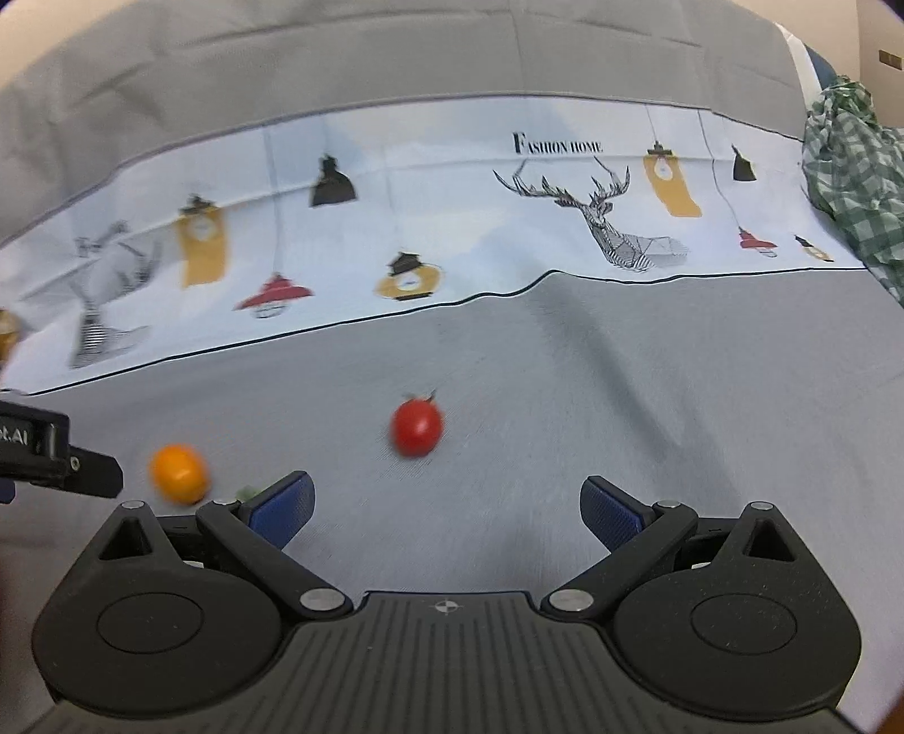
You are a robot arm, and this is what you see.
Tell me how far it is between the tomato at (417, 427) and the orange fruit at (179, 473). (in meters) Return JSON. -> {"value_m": 0.149}
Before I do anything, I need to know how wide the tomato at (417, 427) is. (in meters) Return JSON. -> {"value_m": 0.033}
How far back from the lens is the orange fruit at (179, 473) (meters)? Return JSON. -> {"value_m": 0.213}
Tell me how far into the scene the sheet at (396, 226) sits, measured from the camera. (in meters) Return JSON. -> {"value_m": 0.458}
